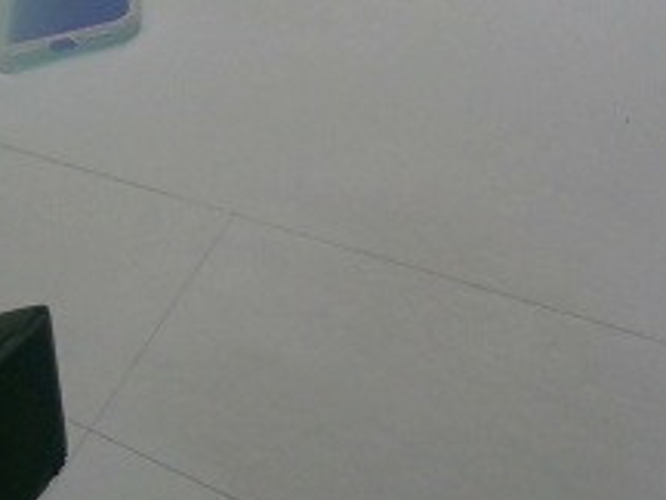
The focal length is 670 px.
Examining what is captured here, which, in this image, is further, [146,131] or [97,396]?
[146,131]

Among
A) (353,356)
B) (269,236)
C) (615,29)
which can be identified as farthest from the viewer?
(615,29)

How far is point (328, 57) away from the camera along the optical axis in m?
0.300

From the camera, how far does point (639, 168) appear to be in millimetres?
240

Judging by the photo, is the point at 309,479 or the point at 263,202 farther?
the point at 263,202

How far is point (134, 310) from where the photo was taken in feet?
0.763

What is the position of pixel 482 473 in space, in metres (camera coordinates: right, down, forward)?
(0.042, 0.062, 0.183)

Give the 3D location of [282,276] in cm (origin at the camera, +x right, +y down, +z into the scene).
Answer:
(-1.8, 0.9, 23.3)

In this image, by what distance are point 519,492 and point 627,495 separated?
28mm

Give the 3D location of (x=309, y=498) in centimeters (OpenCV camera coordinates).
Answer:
(-0.7, 7.0, 18.5)

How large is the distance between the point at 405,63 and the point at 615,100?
0.085 m

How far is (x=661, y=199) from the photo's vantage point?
0.758 feet

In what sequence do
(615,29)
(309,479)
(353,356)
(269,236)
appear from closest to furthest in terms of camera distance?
1. (309,479)
2. (353,356)
3. (269,236)
4. (615,29)

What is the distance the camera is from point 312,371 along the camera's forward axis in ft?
0.687

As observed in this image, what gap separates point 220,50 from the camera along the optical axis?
1.027 ft

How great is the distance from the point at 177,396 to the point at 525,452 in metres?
0.107

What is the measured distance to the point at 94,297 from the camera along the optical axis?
0.781 ft

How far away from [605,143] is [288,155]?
0.119 m

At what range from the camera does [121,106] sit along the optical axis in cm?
29.9

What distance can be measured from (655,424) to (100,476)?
162 mm

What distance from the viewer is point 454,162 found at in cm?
25.3

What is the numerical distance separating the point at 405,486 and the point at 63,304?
0.137 metres

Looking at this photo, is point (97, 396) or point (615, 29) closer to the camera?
point (97, 396)
